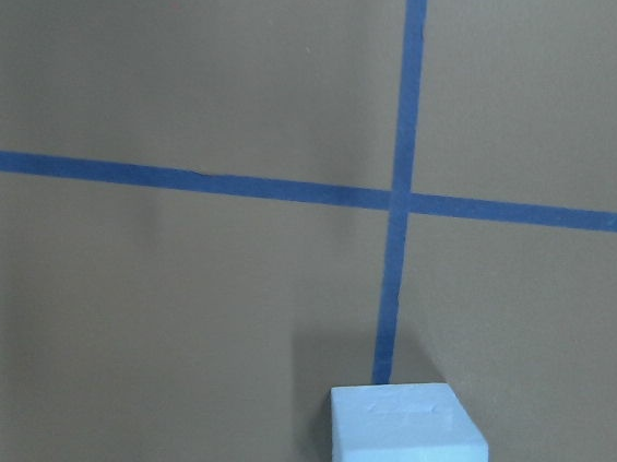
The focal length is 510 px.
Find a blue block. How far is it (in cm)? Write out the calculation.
Location: (403, 423)
Edges: (332, 422), (473, 422)
Apparent span = 473 - 332 = 141 px
True span ≈ 6.2 cm
Distance = focal length * true span / apparent span = 510 * 6.2 / 141 = 22.4 cm
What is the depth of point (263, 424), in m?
0.259
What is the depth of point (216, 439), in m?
0.259
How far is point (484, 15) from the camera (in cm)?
24.5
